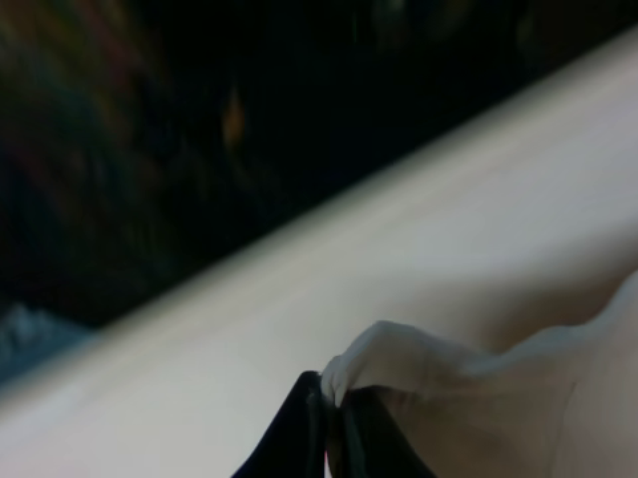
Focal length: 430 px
**Question:** What is the depth value of point x=622, y=246? Tell me briefly.
**Answer:** The depth is 0.502 m.

**Question:** What is the depth value of point x=140, y=323? Tell me briefly.
**Answer:** The depth is 0.440 m.

**Question:** What is the depth value of point x=585, y=71? Tell me briefly.
**Answer:** The depth is 0.422 m.

